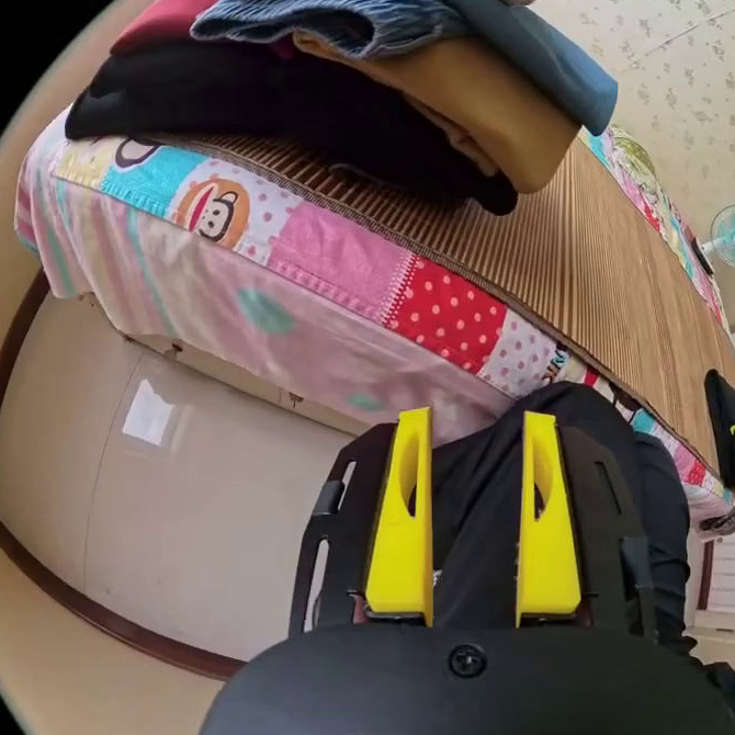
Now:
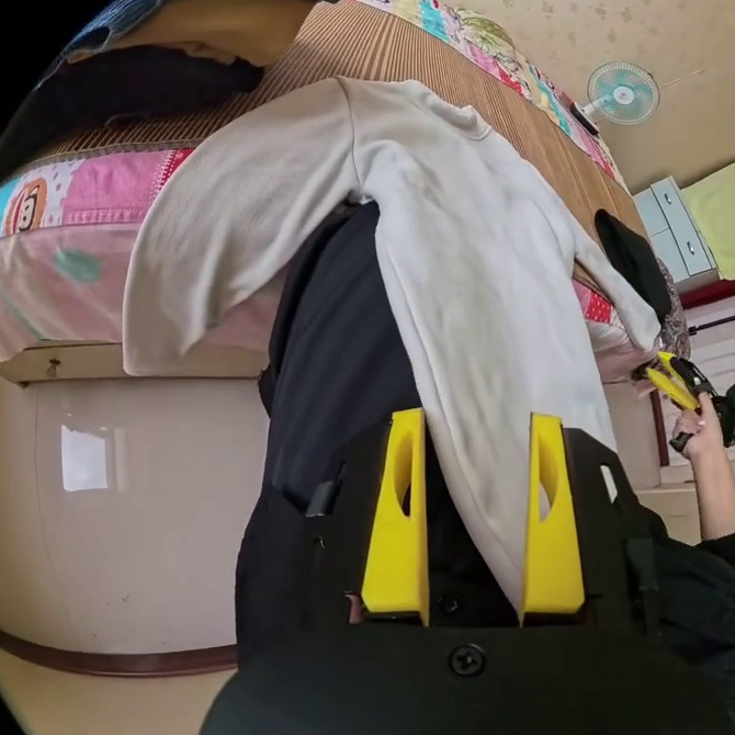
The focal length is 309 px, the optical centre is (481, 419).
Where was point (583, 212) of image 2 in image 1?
[697, 369]
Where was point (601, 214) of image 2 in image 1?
[712, 373]
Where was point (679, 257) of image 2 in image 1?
out of view
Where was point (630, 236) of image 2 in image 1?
[732, 397]
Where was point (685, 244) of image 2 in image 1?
out of view
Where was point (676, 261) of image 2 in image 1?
out of view
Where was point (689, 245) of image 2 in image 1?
out of view
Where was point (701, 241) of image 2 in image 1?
out of view
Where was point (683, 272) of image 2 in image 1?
out of view
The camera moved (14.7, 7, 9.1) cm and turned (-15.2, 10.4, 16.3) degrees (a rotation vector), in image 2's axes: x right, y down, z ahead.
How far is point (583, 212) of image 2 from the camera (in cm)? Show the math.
In image 1: (697, 369)
Lens distortion: too large to triangulate
Depth ≈ 80.9 cm
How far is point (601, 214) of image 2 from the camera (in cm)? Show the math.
In image 1: (712, 373)
Lens distortion: too large to triangulate
Depth ≈ 85.4 cm
